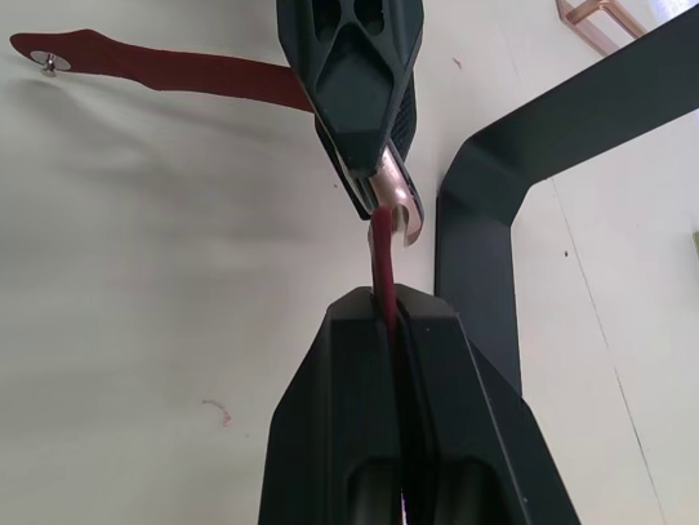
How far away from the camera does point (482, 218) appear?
25.5 centimetres

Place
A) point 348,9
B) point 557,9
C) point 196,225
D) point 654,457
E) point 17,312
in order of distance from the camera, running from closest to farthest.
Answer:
point 348,9 → point 17,312 → point 196,225 → point 654,457 → point 557,9

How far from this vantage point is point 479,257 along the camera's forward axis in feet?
0.808

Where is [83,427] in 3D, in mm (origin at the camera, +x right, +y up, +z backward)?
(-69, -43, -130)

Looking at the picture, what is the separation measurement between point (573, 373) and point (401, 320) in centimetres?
23.9

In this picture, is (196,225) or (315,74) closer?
(315,74)

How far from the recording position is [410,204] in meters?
0.110

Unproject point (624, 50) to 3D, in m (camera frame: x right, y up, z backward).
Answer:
(0.098, 0.075, -0.182)

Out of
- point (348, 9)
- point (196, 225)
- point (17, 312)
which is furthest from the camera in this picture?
point (196, 225)

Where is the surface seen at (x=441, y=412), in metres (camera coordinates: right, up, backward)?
(0.011, -0.018, -0.063)

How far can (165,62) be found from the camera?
0.148 meters

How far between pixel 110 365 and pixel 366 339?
96 millimetres

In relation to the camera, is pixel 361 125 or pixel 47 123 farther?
pixel 47 123

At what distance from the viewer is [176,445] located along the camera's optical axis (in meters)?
0.142

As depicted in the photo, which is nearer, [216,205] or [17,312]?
[17,312]

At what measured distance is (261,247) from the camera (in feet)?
0.587

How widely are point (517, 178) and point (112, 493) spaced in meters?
0.216

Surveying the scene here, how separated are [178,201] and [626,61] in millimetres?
166

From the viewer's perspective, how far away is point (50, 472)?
0.402 ft

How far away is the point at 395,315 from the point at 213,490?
9.7 centimetres

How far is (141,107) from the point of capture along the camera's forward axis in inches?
6.60

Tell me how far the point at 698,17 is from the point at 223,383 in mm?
191

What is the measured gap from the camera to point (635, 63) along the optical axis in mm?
184
